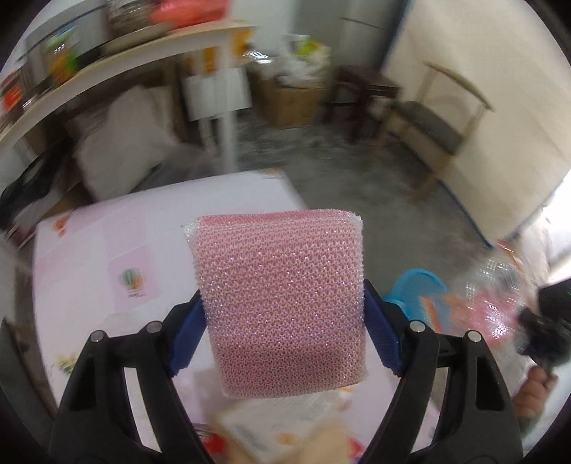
farther object (the spot at pixel (322,136) | the spot at pixel (203,133)): spot at pixel (322,136)
farther item, the spot at pixel (369,191) vs the spot at pixel (432,290): spot at pixel (369,191)
distance from camera to the spot at pixel (277,233) (centimetres): 9.6
Distance (the spot at pixel (186,124), the spot at pixel (322,136)) (centimetres): 85.1
closer: the spot at pixel (186,124) or the spot at pixel (356,407): spot at pixel (356,407)
Euclidean distance the spot at pixel (356,407) to the spot at pixel (203,133) (centimetres): 126.0
